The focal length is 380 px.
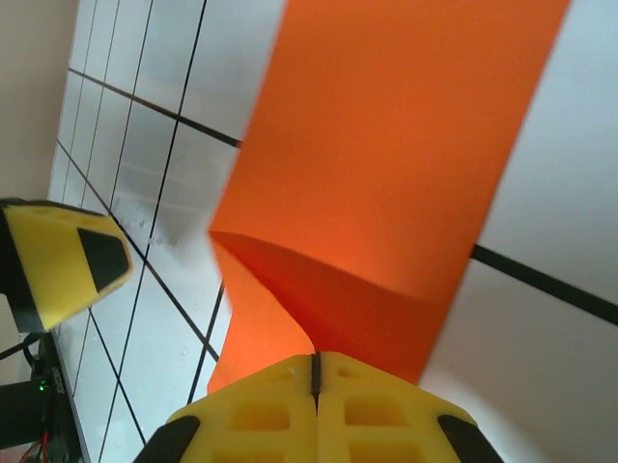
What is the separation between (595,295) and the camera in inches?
3.14

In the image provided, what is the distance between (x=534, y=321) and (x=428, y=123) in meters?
0.06

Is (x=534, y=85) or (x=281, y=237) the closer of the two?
(x=534, y=85)

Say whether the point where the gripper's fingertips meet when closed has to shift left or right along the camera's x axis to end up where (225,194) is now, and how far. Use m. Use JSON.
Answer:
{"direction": "left", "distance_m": 0.044}

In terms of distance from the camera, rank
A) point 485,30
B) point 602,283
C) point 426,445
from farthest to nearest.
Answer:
point 485,30
point 602,283
point 426,445

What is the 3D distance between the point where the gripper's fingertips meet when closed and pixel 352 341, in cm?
3.4

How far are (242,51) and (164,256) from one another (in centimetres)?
13.1

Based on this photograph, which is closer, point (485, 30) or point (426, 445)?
point (426, 445)

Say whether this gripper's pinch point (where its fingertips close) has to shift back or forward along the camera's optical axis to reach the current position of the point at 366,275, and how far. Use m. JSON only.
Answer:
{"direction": "forward", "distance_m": 0.031}

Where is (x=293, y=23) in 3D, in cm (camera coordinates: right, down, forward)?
(-0.7, -9.0, 16.1)

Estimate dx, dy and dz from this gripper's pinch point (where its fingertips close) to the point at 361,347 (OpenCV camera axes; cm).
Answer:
(1.5, 0.1, 2.9)

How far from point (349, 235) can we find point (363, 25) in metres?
0.07

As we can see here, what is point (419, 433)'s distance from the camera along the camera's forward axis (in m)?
0.06

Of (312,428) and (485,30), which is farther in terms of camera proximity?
(485,30)

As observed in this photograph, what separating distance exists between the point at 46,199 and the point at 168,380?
1.624 ft

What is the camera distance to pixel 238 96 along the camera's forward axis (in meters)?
0.19

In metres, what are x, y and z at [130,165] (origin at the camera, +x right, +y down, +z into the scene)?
(-0.142, -0.056, 0.302)

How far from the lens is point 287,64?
0.533 ft

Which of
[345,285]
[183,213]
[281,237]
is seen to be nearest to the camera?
[345,285]

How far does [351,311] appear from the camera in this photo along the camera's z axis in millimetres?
126

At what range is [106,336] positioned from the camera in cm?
31.7

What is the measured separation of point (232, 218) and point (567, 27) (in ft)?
0.47

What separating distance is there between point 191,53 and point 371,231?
18.2 cm

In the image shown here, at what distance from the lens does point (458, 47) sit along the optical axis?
10.6 cm

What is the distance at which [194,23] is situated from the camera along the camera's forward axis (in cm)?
23.4

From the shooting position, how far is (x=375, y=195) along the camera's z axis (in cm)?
12.4

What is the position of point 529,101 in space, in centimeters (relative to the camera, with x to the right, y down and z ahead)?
(5.4, -3.2, 9.2)
